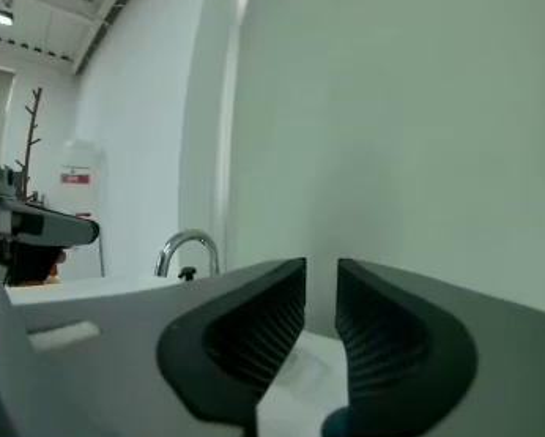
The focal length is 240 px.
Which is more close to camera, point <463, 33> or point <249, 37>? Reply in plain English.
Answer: Comparing point <463, 33> with point <249, 37>, the nearer to the camera is point <463, 33>.
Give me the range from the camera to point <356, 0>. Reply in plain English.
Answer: In this image, the depth of point <356, 0> is roughly 44.9 centimetres.
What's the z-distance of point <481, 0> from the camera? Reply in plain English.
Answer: Point <481, 0> appears at a camera distance of 25.1 centimetres.
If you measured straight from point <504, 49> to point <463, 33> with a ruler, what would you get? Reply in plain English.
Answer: Point <463, 33> lies at a distance from point <504, 49> of about 10.1 centimetres.
